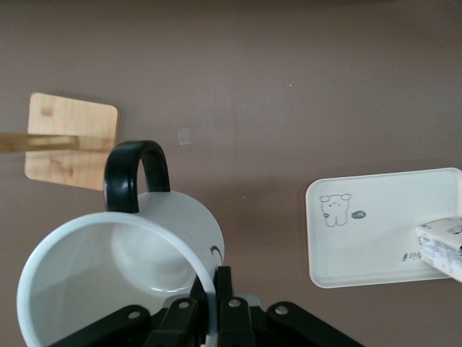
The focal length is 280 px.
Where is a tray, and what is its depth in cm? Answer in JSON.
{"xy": [375, 246], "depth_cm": 54.4}
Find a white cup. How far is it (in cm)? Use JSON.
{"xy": [123, 275], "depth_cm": 19.9}
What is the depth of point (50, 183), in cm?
53.3
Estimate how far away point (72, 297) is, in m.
0.158
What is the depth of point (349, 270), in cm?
54.9
